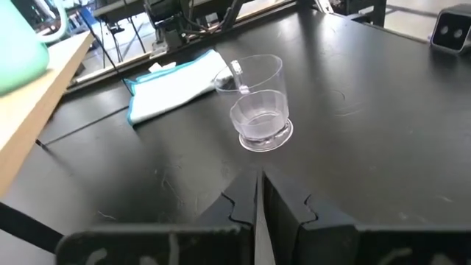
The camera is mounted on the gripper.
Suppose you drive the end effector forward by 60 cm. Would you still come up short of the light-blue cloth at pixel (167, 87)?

No

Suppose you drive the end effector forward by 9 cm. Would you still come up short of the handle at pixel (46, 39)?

Yes

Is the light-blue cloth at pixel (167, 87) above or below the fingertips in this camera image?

Above

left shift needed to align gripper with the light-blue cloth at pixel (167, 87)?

Yes

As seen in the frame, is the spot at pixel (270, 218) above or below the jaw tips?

Below

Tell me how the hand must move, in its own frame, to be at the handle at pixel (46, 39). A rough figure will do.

Left by 19 cm, up by 6 cm, forward by 15 cm

